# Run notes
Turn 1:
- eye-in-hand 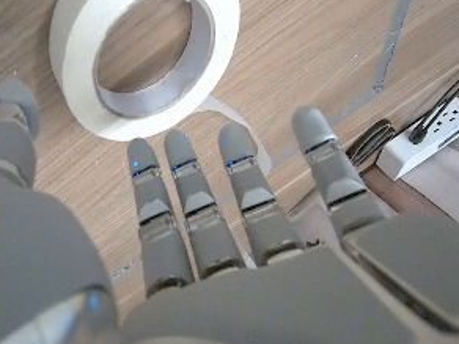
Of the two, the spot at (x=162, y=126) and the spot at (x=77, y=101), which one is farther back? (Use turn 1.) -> the spot at (x=162, y=126)
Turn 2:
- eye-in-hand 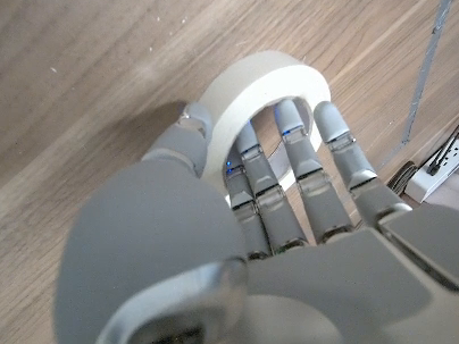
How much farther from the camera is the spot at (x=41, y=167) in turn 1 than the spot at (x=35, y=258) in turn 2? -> 8.8 cm
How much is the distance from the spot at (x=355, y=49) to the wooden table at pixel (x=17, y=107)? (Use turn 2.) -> 20.9 cm
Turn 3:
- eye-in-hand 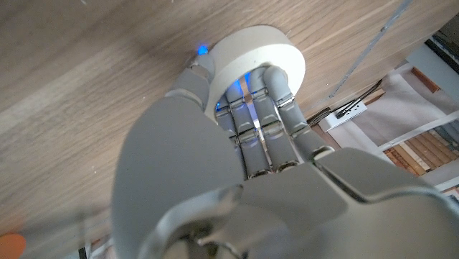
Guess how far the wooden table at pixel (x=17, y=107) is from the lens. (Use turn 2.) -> 10.7 cm
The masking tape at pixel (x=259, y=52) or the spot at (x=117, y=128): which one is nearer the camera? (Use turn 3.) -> the masking tape at pixel (x=259, y=52)
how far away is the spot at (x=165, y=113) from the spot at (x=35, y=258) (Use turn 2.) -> 10.7 cm
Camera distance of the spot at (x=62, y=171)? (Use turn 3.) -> 18.4 cm
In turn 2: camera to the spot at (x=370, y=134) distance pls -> 28.6 cm
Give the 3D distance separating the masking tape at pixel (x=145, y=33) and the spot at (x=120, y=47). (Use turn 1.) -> 1.8 cm
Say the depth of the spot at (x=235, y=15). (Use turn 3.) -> 10.4 cm
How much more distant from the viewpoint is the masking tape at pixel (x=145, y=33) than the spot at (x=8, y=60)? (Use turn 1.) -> 4.5 cm
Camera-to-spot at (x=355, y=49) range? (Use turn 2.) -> 19.1 cm
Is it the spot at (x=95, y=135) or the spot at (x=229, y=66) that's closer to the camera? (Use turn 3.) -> the spot at (x=229, y=66)
